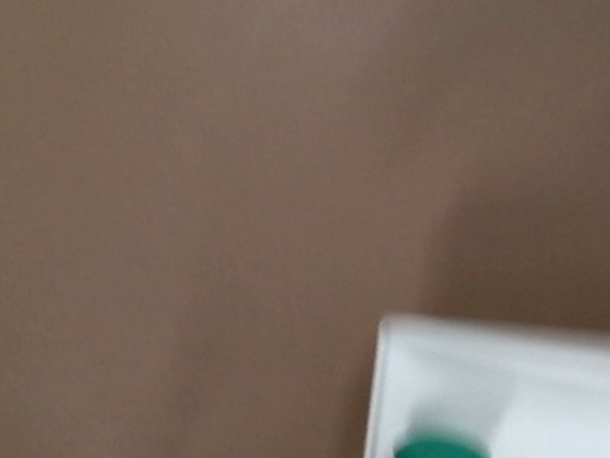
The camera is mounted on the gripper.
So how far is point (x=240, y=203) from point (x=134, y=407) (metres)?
0.123 metres
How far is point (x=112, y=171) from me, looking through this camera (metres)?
0.368 metres
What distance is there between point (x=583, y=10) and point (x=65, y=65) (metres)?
0.255 metres
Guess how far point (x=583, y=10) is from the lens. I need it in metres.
0.359 metres
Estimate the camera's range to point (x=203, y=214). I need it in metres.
0.370 metres
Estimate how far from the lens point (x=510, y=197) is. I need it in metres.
0.367 metres
